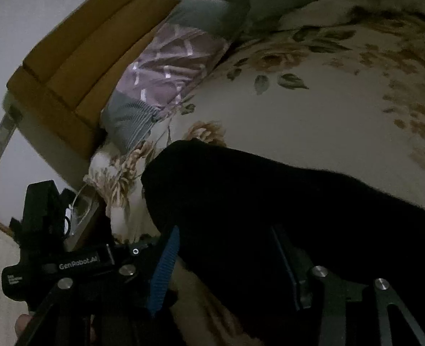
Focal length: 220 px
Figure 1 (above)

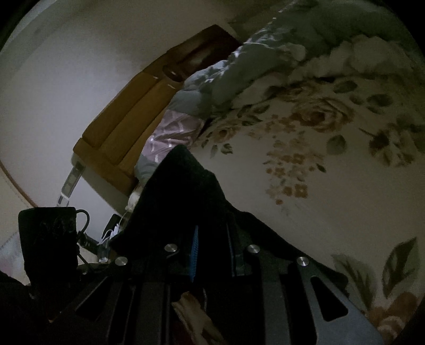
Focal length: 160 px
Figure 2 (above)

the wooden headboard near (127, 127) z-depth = 957 mm
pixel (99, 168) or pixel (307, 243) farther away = pixel (99, 168)
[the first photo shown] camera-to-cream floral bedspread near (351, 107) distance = 245 mm
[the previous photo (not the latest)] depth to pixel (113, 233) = 421 mm
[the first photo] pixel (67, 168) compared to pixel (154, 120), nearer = pixel (154, 120)
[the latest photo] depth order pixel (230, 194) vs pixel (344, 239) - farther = pixel (230, 194)
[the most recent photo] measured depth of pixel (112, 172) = 927 mm
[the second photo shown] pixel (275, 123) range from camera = 405 mm
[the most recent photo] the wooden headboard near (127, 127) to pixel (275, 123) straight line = 927 mm
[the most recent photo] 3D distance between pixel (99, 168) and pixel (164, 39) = 1199 mm
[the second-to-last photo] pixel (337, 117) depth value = 251 mm
